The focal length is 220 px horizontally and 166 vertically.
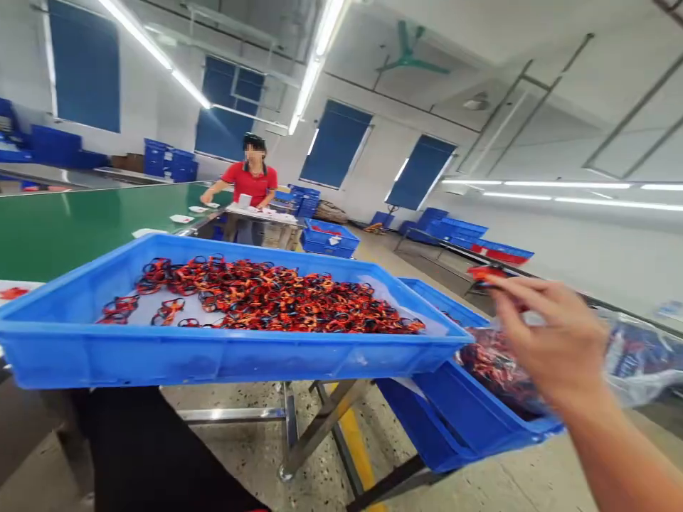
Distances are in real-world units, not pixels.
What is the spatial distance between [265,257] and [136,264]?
0.960 ft

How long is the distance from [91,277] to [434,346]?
58.2 cm

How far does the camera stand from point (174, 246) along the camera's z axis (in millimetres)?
532

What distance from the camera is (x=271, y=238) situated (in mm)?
3263

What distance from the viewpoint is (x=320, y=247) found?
1719mm

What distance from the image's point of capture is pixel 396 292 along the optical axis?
0.611 metres

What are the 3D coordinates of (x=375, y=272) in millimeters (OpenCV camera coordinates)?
(102, 70, 719)

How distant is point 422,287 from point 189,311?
0.955 m

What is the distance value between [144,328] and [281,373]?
22.5 cm

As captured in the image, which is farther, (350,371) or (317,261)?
(317,261)

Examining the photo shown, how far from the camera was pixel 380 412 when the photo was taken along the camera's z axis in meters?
1.034

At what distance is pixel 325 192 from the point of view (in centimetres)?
708.8

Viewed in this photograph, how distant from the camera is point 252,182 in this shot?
170.8 centimetres

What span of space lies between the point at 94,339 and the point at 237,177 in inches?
71.30

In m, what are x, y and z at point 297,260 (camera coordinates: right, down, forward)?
(-0.128, 0.015, 0.626)

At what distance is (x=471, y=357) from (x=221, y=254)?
69.7cm

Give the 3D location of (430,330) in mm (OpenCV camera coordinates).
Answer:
(183, 209, 499)

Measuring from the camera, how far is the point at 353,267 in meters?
0.728

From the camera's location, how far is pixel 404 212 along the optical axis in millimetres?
8174
